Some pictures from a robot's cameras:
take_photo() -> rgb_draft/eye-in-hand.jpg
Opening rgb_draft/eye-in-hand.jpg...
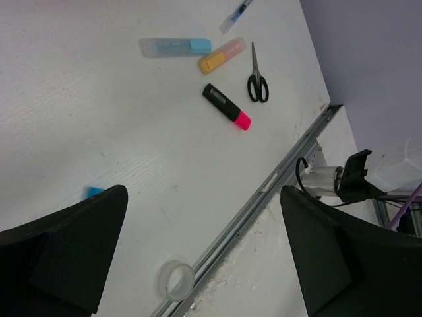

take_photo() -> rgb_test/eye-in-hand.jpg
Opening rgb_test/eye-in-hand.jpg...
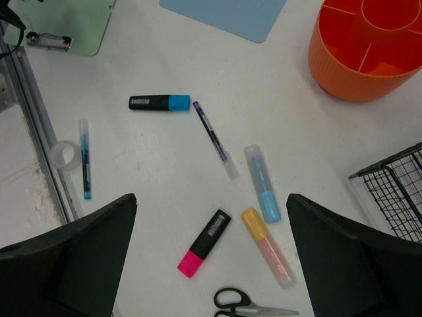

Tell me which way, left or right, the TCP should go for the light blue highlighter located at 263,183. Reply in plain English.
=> The answer is right.
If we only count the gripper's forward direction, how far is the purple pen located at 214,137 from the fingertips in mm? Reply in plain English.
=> 218 millimeters from the fingertips.
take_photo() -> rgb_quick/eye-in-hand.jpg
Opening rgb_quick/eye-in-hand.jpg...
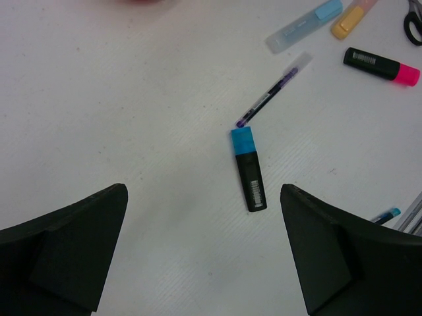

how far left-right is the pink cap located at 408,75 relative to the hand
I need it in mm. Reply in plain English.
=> From here, 273 millimeters right.
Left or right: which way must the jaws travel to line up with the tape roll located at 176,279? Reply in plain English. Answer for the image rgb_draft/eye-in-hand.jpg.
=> Going by the photo, left.
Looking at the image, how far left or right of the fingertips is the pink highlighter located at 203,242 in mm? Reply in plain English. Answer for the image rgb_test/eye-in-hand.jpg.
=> 12 millimeters left, roughly.
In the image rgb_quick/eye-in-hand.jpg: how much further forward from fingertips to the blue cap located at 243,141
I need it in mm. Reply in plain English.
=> Around 137 millimeters to go.
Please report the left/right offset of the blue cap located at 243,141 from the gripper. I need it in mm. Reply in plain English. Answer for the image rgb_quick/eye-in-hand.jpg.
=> I'd say 44 millimeters right.
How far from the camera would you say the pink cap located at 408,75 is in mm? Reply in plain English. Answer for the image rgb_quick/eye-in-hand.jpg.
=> 349 millimeters or so.
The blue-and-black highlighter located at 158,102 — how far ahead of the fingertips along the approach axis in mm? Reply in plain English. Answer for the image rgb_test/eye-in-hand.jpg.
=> 272 millimeters from the fingertips.
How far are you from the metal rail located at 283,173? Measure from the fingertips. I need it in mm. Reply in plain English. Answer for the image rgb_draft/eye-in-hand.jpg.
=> About 428 millimeters straight-line.
